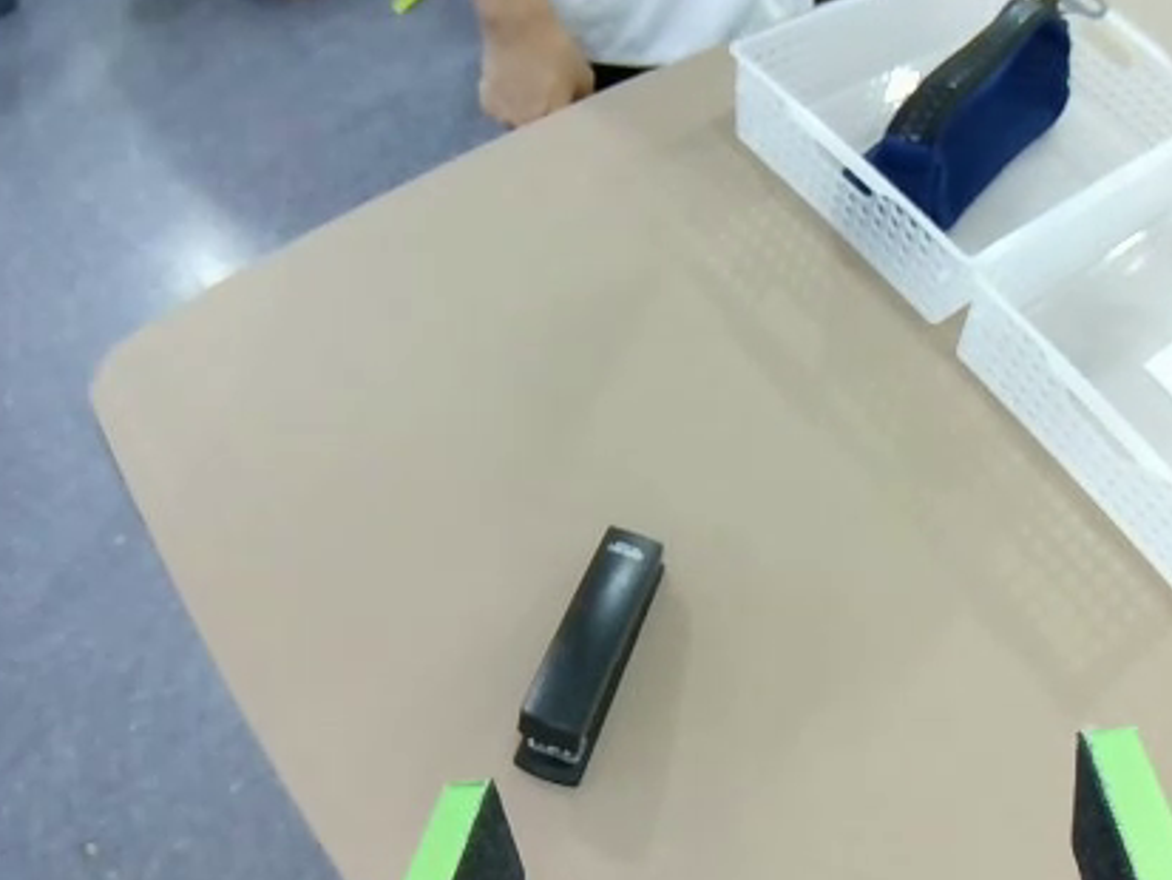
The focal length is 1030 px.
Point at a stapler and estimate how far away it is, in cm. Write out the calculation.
Location: (591, 654)
Edges: (539, 775), (634, 532)
Span in pixels = sqrt((634 - 539)^2 + (775 - 532)^2) = 261 px
Physical span: about 12.1 cm
Depth = focal length * physical span / span in pixels = 1030 * 12.1 / 261 = 47.8 cm
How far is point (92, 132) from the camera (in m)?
1.873
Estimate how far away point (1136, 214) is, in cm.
62.8
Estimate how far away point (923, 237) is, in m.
0.549
